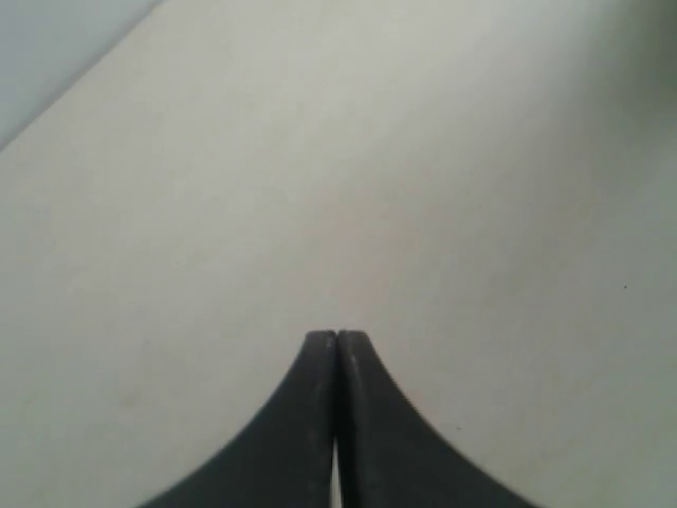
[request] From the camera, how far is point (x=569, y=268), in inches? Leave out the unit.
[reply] 14.2
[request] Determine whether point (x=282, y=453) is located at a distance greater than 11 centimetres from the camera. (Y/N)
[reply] N
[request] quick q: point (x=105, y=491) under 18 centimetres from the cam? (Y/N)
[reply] N
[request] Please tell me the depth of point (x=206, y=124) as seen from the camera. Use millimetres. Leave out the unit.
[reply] 464
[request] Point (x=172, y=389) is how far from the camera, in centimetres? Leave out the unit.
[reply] 39.4
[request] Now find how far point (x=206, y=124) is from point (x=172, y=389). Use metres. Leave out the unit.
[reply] 0.225
